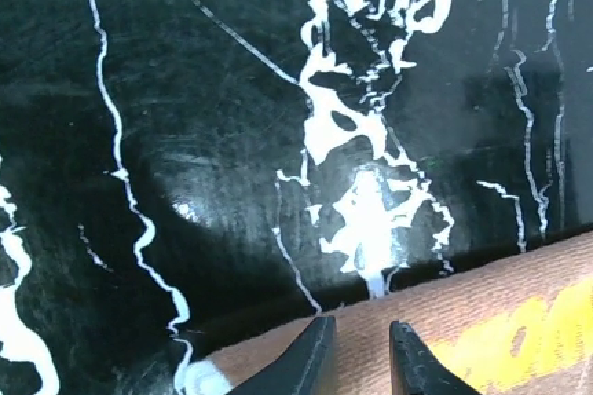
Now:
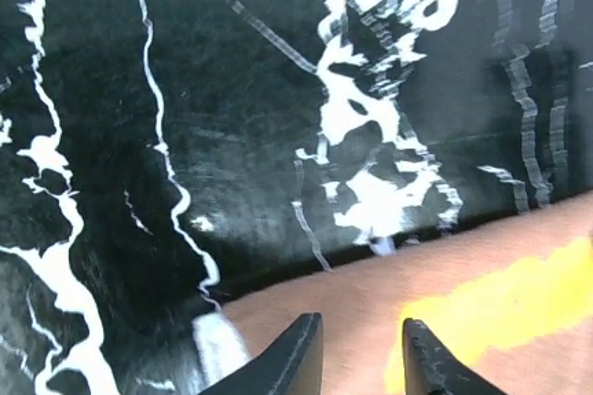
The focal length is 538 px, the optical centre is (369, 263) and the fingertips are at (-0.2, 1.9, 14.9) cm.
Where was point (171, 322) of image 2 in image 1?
[137, 367]
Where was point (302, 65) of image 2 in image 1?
[282, 75]
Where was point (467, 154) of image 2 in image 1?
[461, 170]
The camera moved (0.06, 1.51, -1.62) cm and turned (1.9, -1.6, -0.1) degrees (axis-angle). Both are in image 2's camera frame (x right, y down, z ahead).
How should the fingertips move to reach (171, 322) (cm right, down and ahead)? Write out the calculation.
Match in image 1: (137, 367)
Lens distortion: small
With the camera's turn undone = (137, 367) rotated by (-1.9, 1.6, 0.1) degrees = (153, 384)
Parallax in y = 384 - 322 = 62 px
Pixels from centre = 384 - 263 = 121 px
Depth = (focal length * move down - pixels from centre * move ahead) / parallax = (538 * 1.51 - 121 * (-1.62)) / 62 = (812.38 - (-196.02)) / 62 = 1008.4 / 62 = 16.3 cm
Right of the camera = (x - centre x) * depth / focal length = (171 - 369) * 16.3 / 538 = -6.0 cm
Down from the camera = (y - centre y) * depth / focal length = (322 - 263) * 16.3 / 538 = 1.8 cm
From the fingertips = (right, down, depth) - fingertips = (-6.0, 1.8, 16.3) - (-0.2, 1.9, 14.9) = (-5.8, -0.1, 1.4) cm
Would closing now pinch that exact spot? no
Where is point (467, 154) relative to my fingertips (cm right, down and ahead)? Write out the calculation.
Match in image 1: (461, 170)
Lens distortion: small
With the camera's turn undone = (461, 170) rotated by (-1.9, 1.6, 0.1) degrees = (476, 188)
Parallax in y = 188 - 154 = 34 px
Pixels from centre = 188 - 263 = -75 px
Depth = (focal length * move down - pixels from centre * move ahead) / parallax = (538 * 1.51 - (-75) * (-1.62)) / 34 = (812.38 - 121.5) / 34 = 690.88 / 34 = 20.3 cm
Right of the camera = (x - centre x) * depth / focal length = (467 - 369) * 20.3 / 538 = 3.7 cm
Down from the camera = (y - centre y) * depth / focal length = (154 - 263) * 20.3 / 538 = -4.1 cm
From the fingertips = (right, down, depth) - fingertips = (3.7, -4.1, 20.3) - (-0.2, 1.9, 14.9) = (3.9, -6.0, 5.4) cm
Would closing now pinch that exact spot? no
